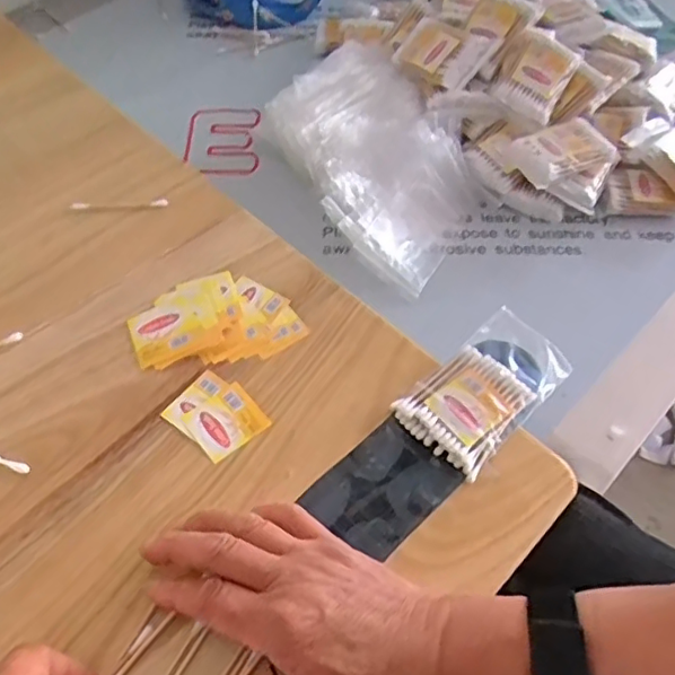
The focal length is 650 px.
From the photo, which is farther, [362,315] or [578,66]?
[578,66]

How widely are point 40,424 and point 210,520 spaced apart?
0.441 ft

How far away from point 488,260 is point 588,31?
269 mm

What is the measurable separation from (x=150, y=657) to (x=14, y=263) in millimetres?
287

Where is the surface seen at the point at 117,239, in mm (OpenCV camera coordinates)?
(-163, -73, 482)

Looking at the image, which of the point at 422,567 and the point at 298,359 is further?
the point at 298,359

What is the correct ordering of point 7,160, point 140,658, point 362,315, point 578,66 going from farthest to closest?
point 578,66 > point 7,160 > point 362,315 > point 140,658

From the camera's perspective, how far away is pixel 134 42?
28.91 inches

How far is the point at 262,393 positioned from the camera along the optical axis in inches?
16.51

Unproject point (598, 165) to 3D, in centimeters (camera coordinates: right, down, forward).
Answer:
(23.1, -15.2, 57.3)

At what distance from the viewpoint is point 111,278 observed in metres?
0.464

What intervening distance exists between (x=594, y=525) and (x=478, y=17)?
46.5cm

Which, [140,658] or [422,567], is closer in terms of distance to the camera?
[140,658]

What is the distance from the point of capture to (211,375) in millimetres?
425

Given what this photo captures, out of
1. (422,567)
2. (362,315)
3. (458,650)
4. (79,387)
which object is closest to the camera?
(458,650)

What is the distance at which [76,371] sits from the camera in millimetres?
421

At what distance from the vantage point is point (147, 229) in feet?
1.606

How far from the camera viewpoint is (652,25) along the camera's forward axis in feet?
2.493

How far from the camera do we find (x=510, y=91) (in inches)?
23.16

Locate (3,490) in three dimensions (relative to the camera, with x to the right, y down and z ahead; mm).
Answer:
(-192, 88, 372)

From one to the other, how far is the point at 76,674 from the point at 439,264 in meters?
0.398

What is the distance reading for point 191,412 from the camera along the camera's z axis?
40.7 cm

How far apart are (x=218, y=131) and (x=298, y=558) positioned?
454 mm
